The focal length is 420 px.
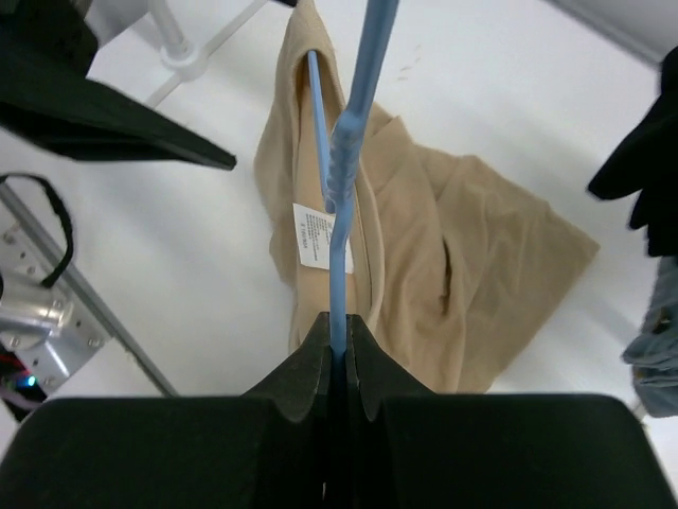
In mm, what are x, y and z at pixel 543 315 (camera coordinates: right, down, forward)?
(216, 61, 454)

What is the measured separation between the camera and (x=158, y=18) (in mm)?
498

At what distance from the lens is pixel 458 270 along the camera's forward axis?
1.533 feet

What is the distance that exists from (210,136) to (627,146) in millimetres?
471

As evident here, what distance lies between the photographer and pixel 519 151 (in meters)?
0.512

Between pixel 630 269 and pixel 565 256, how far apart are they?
76 millimetres

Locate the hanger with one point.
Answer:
(349, 139)

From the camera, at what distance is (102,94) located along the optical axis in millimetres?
151

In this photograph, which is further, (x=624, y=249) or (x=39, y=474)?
(x=624, y=249)

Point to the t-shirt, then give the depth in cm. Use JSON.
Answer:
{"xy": [466, 276], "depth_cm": 46.8}

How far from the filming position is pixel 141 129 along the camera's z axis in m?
0.162

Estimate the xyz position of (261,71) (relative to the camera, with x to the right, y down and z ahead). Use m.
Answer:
(-0.117, -0.258, 0.568)

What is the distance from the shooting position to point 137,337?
47.1cm

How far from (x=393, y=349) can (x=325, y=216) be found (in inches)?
10.84

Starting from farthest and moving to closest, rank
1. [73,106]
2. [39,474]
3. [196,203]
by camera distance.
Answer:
[196,203] → [73,106] → [39,474]

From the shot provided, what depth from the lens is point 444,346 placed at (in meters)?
0.450

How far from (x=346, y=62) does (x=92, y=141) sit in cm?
45.6

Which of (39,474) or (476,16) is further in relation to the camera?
(476,16)

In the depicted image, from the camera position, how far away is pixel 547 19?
56.7 centimetres
